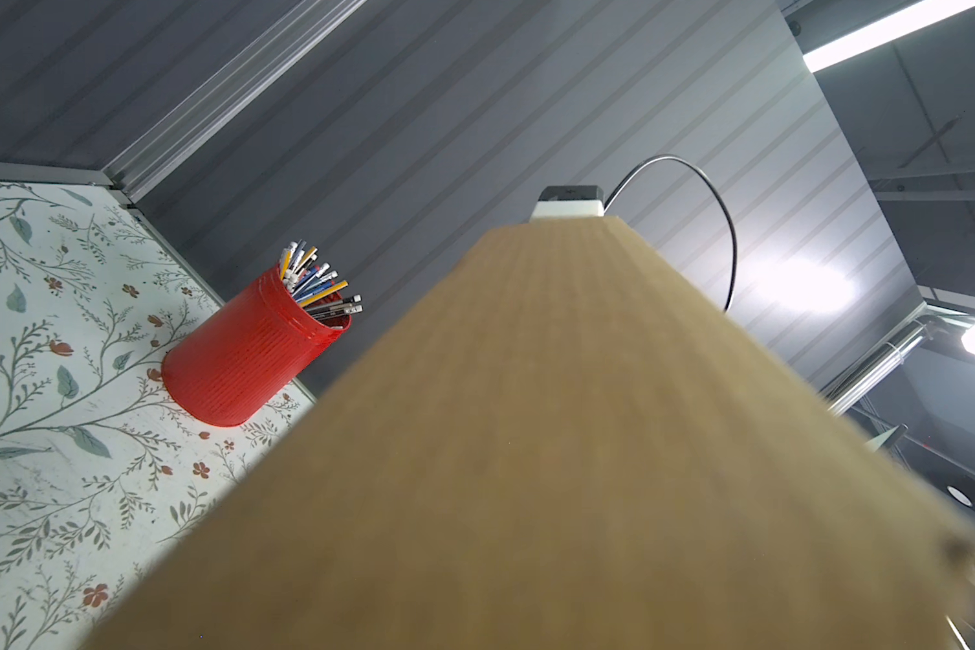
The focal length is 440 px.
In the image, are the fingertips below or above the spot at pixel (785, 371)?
below
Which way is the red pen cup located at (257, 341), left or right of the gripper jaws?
left
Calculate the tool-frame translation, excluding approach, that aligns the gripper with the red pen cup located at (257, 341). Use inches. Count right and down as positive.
(-11.0, 6.1)
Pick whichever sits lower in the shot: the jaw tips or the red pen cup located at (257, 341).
the jaw tips
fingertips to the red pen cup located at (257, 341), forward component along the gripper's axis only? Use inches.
12.2
